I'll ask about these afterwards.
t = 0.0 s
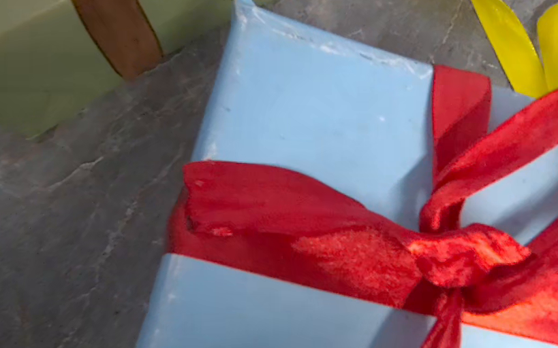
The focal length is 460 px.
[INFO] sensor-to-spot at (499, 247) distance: 4.2 in
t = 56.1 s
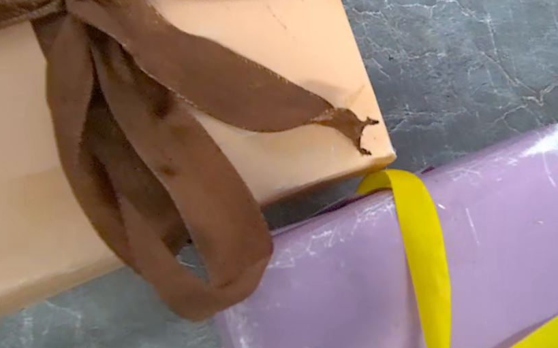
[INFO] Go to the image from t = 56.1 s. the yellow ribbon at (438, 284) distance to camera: 4.9 in
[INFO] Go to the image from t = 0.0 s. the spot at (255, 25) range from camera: 5.2 in
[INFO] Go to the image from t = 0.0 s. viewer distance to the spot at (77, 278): 8.0 in
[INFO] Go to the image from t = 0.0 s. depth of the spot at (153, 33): 7.6 in
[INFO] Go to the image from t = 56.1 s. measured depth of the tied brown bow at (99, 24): 5.2 in
